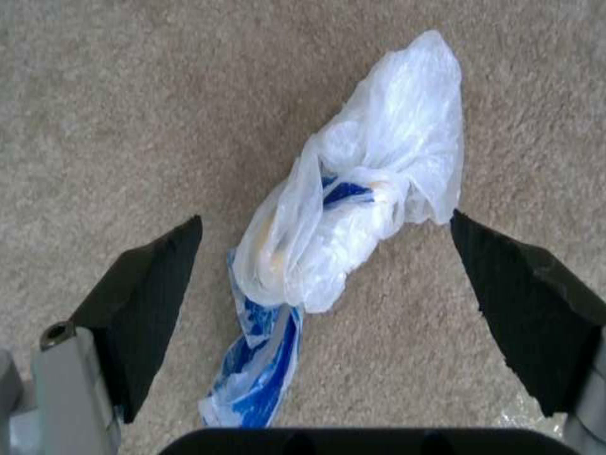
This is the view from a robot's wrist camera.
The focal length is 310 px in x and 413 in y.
Which of the spot at x=108, y=309 and the spot at x=209, y=253 is the camera farther from? Reply in plain English. It's the spot at x=209, y=253.
Taking depth into account, what's the distance between the spot at x=78, y=26 and the spot at x=264, y=41? Give it in cm. Reply in plain English. The distance is about 10.7 centimetres.
What is the depth separation between the spot at x=540, y=375 and the spot at x=242, y=294, the farther of the two? Give it in cm. Reply in plain English. By about 10.2 centimetres.
Estimate how far from the lens the spot at x=264, y=41 is. Give it in cm. Reply in plain English. Roughly 18.8 centimetres.
Could you tell me how far apart the spot at x=540, y=375 and the spot at x=209, y=253 really are? Give it in cm. Reply in plain English. 16.5 centimetres or so.
Compute the depth of the spot at x=78, y=26 in camera coordinates. Give it in cm. Reply in plain English. I'd say 17.6 centimetres.
